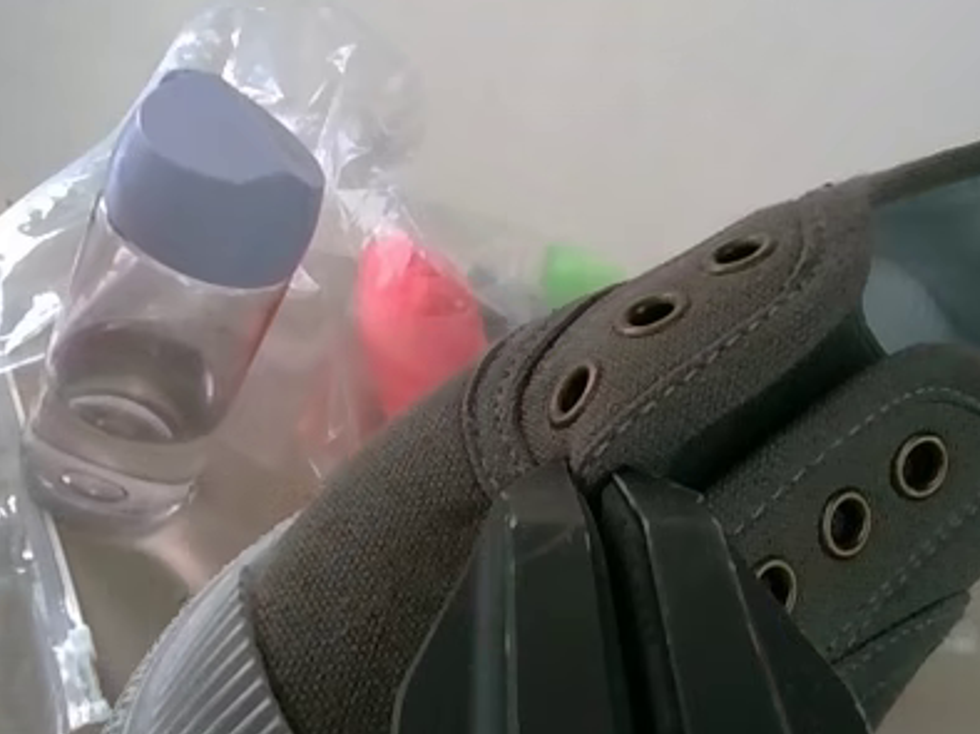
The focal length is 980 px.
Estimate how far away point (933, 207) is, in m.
0.130
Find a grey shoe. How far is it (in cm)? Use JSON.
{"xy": [874, 364], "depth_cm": 11.2}
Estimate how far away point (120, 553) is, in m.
0.338
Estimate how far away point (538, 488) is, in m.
0.095
